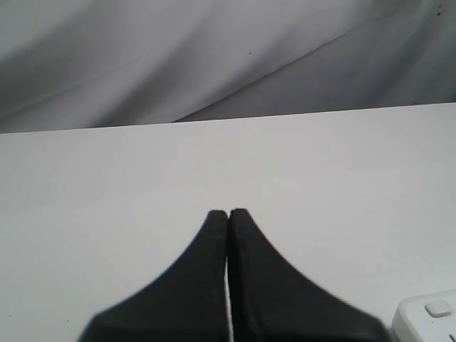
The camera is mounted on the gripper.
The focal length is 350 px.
1. Sideways distance, fingertips to the power strip at (427, 319)? Roughly is fine.
6in right.
2. In the direction the gripper is pointing, how far off is the power strip at (427, 319)? Roughly is fine.
Roughly 4in.
